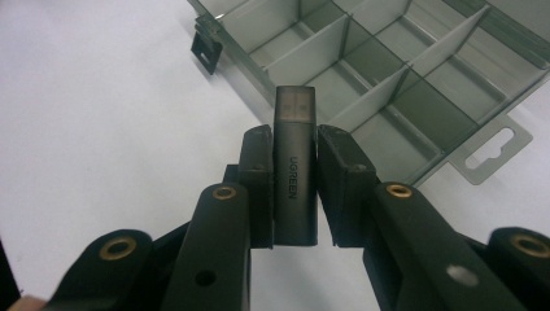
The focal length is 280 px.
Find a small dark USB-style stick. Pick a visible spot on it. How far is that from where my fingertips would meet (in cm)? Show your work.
Where the fingertips would meet: at (296, 171), depth ≈ 11.2 cm
Small dark USB-style stick: at (295, 154), depth ≈ 10.2 cm
Forward = object depth − fingertip depth = 10.2 − 11.2 = -1.0 cm
Right of the fingertips ≈ -0.1 cm
Down from the fingertips ≈ -0.7 cm
Distance = √(forward² + right² + down²) = √((-1.0)² + (-0.1)² + (-0.7)²) = 1.2 cm
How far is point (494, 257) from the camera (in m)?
0.061
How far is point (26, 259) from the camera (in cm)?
17.7
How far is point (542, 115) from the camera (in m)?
0.179
